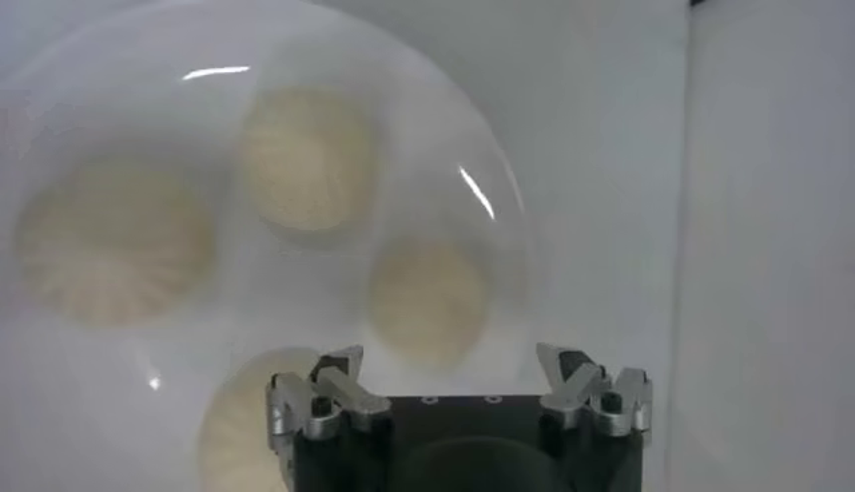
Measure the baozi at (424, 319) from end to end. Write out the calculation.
Real size ≈ 8.7 cm
Edge pixels: (416, 366), (439, 239)
Size in the image = √((439 − 416)² + (366 − 239)²) = 129 px
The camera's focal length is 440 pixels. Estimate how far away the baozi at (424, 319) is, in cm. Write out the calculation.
Depth = focal length × real size ÷ size in the image = 440 × 8.7 ÷ 129 = 29.7 cm
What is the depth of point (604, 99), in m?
0.365
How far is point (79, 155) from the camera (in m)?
0.214
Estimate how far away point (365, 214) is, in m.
0.281
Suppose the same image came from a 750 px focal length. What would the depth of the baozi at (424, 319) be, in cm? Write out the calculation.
Depth = focal length × real size ÷ size in the image = 750 × 8.7 ÷ 129 = 50.6 cm
